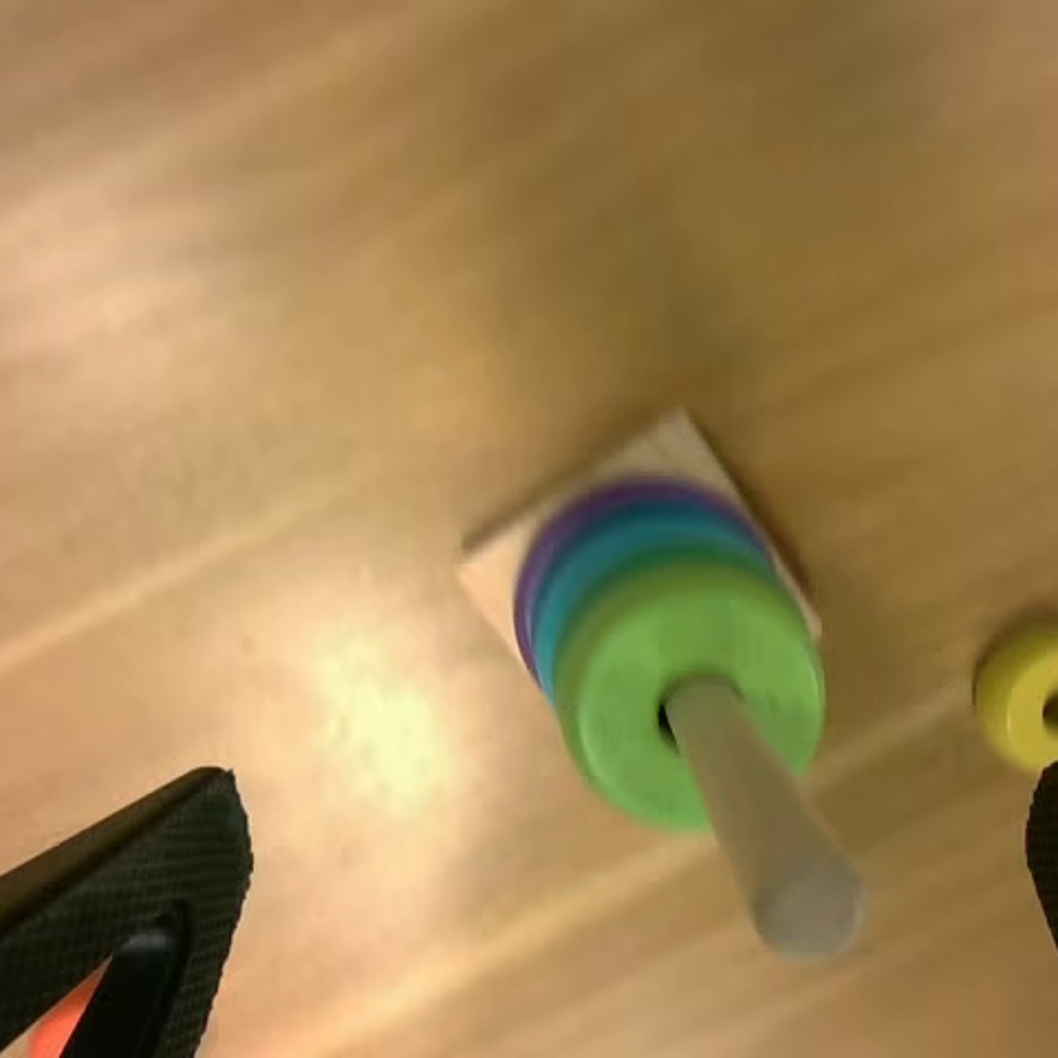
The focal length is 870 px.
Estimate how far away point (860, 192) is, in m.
0.273
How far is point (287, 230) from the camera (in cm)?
25.5
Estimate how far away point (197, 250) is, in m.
0.253
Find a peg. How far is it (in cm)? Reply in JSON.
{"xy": [761, 827], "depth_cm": 11.2}
